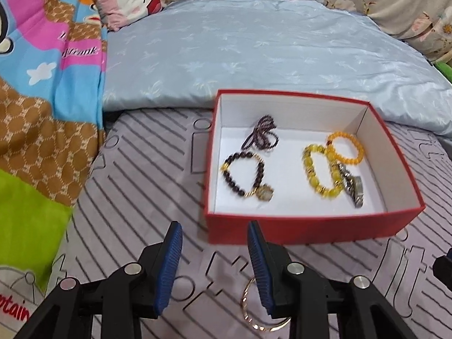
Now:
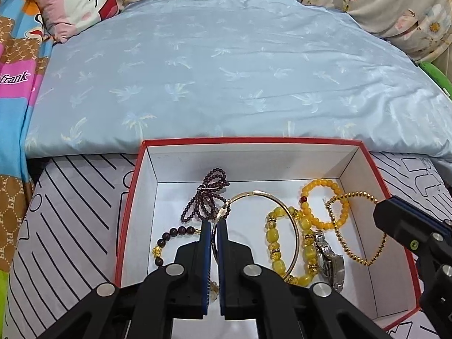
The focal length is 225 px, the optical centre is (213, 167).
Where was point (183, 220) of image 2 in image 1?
[244, 148]
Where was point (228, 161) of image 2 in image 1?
[275, 111]
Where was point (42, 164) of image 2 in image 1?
[115, 117]
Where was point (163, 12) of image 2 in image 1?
[205, 10]
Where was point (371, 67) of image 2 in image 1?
[385, 61]
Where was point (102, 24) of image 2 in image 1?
[150, 18]
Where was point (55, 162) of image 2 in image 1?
[129, 114]
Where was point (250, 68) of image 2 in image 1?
[286, 56]
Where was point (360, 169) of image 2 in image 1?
[370, 125]
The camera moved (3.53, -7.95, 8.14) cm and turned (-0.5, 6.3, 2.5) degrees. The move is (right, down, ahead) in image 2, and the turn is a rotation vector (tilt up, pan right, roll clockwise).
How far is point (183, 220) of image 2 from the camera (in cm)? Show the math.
In image 1: (244, 148)
Lens distortion: small
Without the rotation = (244, 148) rotated by (0.5, -6.3, -2.5) degrees = (218, 145)
Disparity in y = 145 - 220 = -75 px
Pixels from centre = 145 - 167 = -22 px
Depth = (focal length * move down - pixels from centre * move ahead) / disparity = (225 * (-7.95) - (-22) * 8.14) / (-75) = (-1788.75 - (-179.08)) / (-75) = -1609.67 / (-75) = 21.5 cm
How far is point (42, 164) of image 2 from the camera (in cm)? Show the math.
In image 1: (115, 117)
Lens distortion: too large to triangulate
Estimated depth ~ 25.7 cm
